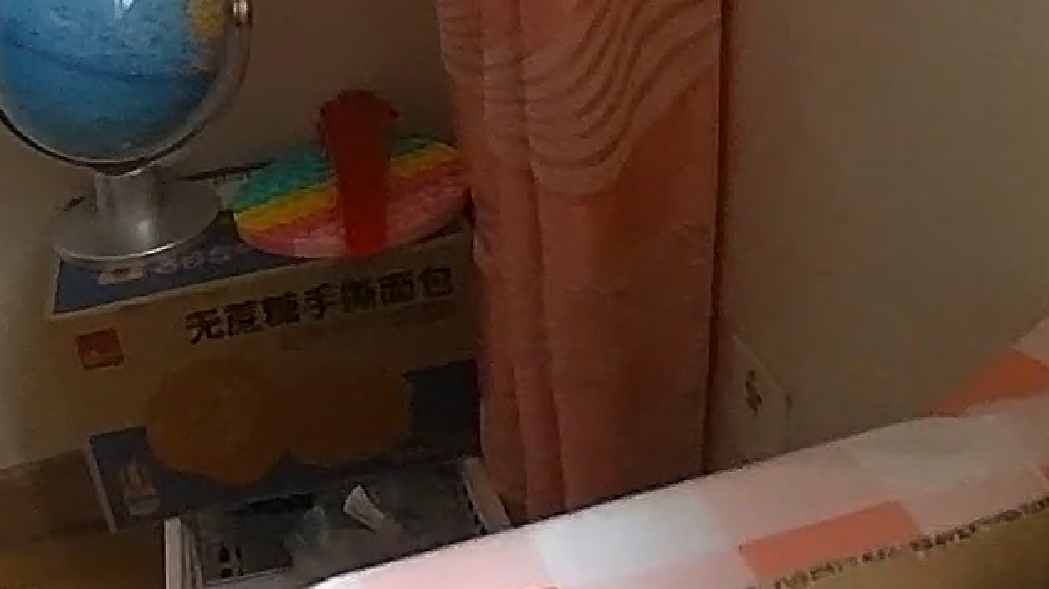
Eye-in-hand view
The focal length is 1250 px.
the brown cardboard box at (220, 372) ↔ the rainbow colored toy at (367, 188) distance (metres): 0.186
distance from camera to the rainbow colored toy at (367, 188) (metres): 0.957
